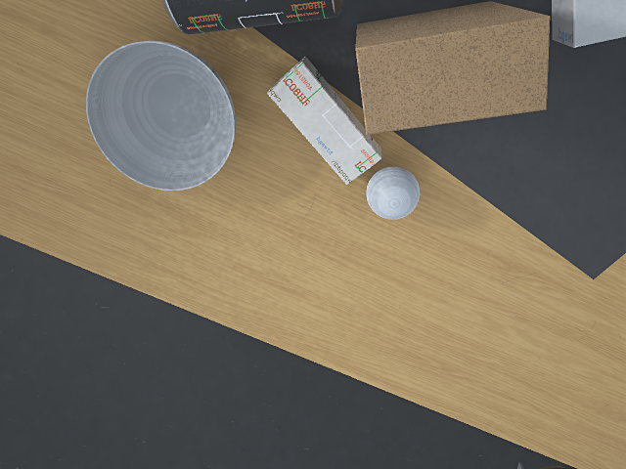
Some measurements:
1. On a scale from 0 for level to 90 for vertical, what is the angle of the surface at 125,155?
68 deg
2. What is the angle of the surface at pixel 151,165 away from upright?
30 deg
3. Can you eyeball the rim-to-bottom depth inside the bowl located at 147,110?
4.5 cm
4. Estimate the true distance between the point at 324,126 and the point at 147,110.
14.8 cm
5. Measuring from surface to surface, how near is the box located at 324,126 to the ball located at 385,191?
0.9 cm
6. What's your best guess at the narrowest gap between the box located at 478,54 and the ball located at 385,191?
6.2 cm
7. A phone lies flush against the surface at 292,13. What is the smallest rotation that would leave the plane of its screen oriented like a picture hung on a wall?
34 deg
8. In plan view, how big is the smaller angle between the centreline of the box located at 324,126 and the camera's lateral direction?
49 deg
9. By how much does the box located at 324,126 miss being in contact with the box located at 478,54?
2.0 cm
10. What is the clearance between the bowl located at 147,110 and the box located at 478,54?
9.4 cm
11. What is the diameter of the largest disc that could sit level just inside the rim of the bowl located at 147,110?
10.8 cm
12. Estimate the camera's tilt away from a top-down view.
28 deg
